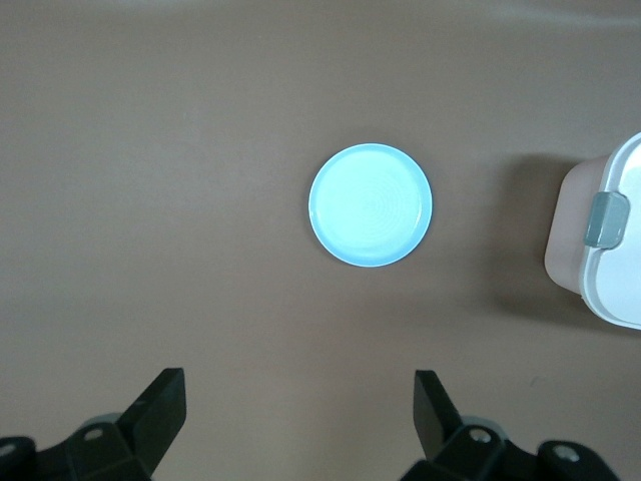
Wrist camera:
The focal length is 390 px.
Query: Does the light blue plate @ (371,204) fit in 10 cm of space side to side?
[A] No
[B] Yes
Result: [A] No
Query: Could you check which is nearer to the camera, the light blue plate @ (371,204) or the white lidded box @ (606,241)?
[A] the white lidded box
[B] the light blue plate
Result: [A] the white lidded box
